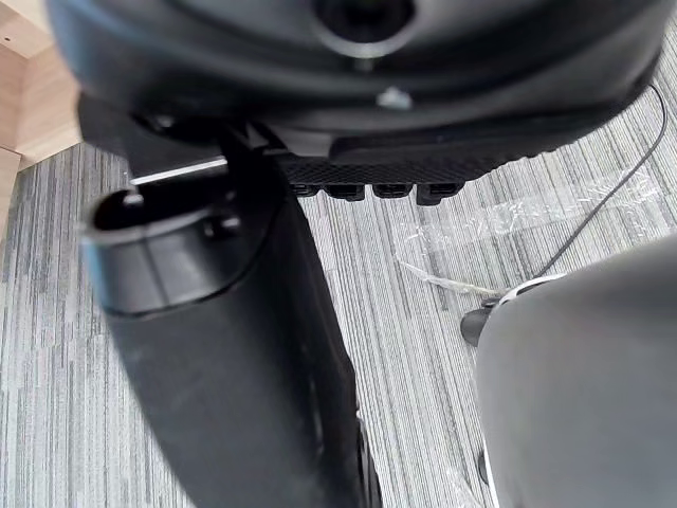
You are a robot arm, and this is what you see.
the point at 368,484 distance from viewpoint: 3 inches
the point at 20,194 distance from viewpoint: 40 inches
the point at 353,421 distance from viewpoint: 3 inches
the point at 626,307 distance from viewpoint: 4 inches
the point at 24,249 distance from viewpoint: 38 inches
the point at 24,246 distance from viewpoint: 38 inches
